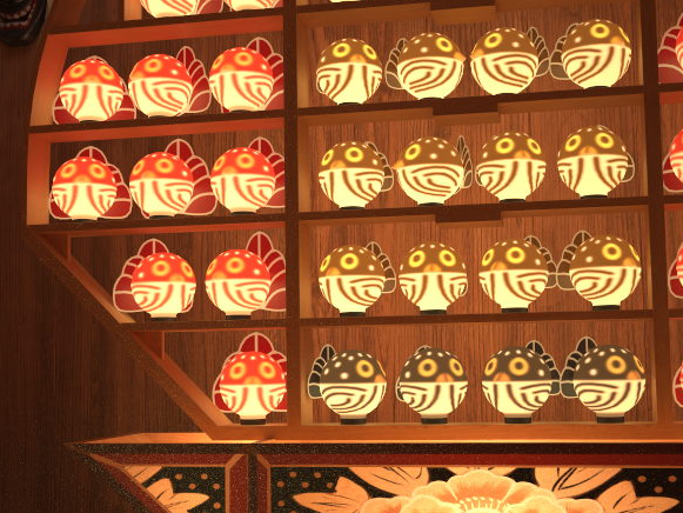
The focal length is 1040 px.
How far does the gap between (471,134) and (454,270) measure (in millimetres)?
744

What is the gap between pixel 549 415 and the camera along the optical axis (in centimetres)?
262

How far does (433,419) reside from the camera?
209 cm

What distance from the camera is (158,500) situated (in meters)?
2.03

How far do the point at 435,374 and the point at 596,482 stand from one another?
0.38m

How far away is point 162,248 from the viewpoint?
235 cm

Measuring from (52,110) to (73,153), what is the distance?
0.58 m

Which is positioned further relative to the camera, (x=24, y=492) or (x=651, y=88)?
(x=24, y=492)

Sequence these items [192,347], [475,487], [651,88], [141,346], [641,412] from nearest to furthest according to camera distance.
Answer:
[475,487] → [651,88] → [141,346] → [641,412] → [192,347]

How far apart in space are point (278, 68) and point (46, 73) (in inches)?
20.6

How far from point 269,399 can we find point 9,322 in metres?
1.14

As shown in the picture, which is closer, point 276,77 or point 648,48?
point 648,48

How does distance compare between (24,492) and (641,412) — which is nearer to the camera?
(641,412)

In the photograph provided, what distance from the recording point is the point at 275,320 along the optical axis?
7.05 ft

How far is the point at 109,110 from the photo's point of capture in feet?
7.63

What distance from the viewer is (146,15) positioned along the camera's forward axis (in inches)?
117

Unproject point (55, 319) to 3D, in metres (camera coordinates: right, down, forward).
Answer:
(-0.80, 0.18, 2.94)

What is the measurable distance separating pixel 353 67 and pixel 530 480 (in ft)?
2.96

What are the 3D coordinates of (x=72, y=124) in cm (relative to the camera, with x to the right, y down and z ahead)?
(-59, -29, 229)

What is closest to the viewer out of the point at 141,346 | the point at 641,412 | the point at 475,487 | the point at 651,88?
the point at 475,487

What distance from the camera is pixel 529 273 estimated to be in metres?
2.05

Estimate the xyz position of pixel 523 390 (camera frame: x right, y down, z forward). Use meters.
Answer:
(0.36, 0.26, 2.02)

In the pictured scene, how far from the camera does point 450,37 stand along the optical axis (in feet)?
9.10
